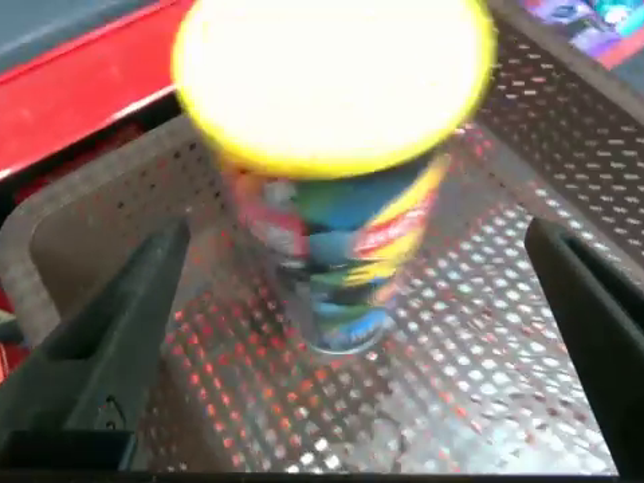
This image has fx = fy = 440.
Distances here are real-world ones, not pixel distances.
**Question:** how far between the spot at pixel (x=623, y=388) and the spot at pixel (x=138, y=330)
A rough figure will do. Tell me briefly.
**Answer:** roughly 9 cm

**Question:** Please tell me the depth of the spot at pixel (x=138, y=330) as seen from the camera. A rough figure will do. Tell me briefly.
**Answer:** 9 cm or so.

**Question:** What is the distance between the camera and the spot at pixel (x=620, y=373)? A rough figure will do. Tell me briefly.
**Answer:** Around 8 cm.

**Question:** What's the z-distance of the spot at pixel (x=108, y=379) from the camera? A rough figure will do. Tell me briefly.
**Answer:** It's about 7 cm away.

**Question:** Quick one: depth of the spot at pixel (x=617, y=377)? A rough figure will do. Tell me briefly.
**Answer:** That's 8 cm.

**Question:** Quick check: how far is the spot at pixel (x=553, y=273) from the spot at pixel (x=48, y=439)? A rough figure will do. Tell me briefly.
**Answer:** Close to 11 cm.

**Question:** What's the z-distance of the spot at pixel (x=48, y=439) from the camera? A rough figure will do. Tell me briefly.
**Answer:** 6 cm, roughly.

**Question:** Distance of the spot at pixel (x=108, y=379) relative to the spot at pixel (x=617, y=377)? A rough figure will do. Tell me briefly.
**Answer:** Somewhere around 9 cm.

